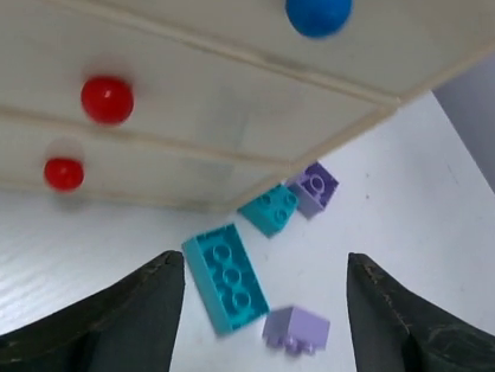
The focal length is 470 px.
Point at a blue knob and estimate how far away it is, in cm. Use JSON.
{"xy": [319, 1], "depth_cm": 12.4}
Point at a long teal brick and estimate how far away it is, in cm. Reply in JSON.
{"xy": [226, 279], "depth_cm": 29.8}
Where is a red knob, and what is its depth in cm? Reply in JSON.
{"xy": [108, 98], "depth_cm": 16.6}
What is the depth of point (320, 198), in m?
0.362
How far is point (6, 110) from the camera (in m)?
0.181
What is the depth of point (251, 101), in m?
0.189
